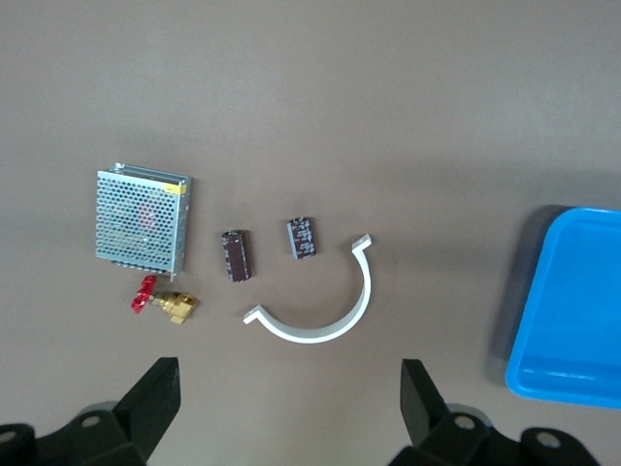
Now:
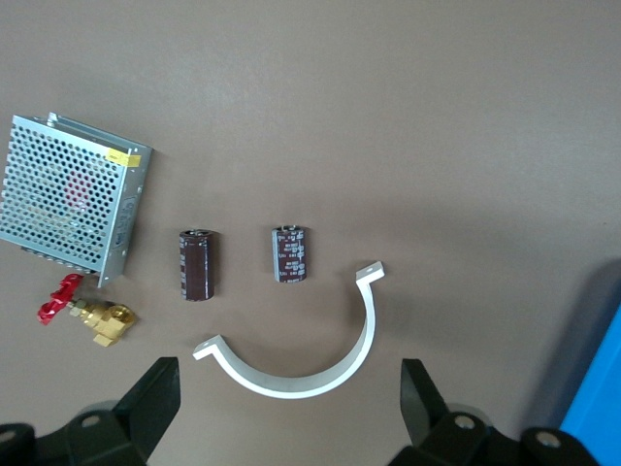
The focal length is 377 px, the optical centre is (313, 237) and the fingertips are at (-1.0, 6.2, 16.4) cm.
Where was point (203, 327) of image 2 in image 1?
[247, 300]
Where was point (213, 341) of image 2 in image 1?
[256, 309]
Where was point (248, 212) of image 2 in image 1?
[268, 212]
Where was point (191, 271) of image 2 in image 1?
[233, 260]
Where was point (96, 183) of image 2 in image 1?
[160, 209]
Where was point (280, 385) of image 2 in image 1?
[309, 334]
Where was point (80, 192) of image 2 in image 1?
[149, 217]
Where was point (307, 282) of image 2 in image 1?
[317, 257]
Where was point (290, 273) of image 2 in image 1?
[304, 251]
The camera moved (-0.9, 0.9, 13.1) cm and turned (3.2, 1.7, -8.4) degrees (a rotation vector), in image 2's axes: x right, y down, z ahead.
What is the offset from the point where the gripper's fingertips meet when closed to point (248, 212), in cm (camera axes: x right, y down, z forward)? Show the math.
Match in image 1: (268, 212)
Lens distortion: small
With the camera's turn undone = (268, 212) rotated by (-3.2, -1.7, 8.4) degrees = (259, 226)
Shift in y = 226 - 212 = 14 px
Pixels from centre = 226 - 237 = -11 px
Depth = (focal length * move down - pixels from centre * move ahead) / shift = (377 * 0.9 - (-11) * 13.1) / 14 = (339.3 - (-144.1)) / 14 = 483.4 / 14 = 34.5 cm
Right of the camera = (x - centre x) * depth / focal length = (248 - 313) * 34.5 / 377 = -5.9 cm
Down from the camera = (y - centre y) * depth / focal length = (212 - 237) * 34.5 / 377 = -2.3 cm
From the fingertips = (right, down, depth) - fingertips = (-5.9, -2.3, 34.5) - (-1.0, 6.2, 16.4) = (-4.9, -8.5, 18.1) cm
Is that point where the fingertips would close? no
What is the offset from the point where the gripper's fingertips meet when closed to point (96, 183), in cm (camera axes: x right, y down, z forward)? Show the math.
Match in image 1: (160, 209)
Lens distortion: small
With the camera's turn undone = (160, 209) rotated by (-3.2, -1.7, 8.4) degrees = (152, 207)
Shift in x = 152 - 96 = 56 px
Pixels from centre = 152 - 313 = -161 px
Depth = (focal length * move right - pixels from centre * move ahead) / shift = (377 * (-0.9) - (-161) * 13.1) / 56 = (-339.3 - (-2109.1)) / 56 = 1769.8 / 56 = 31.6 cm
Right of the camera ≈ -18.4 cm
Down from the camera ≈ -4.5 cm
From the fingertips = (right, down, depth) - fingertips = (-18.4, -4.5, 31.6) - (-1.0, 6.2, 16.4) = (-17.4, -10.7, 15.2) cm
Is that point where the fingertips would close? no
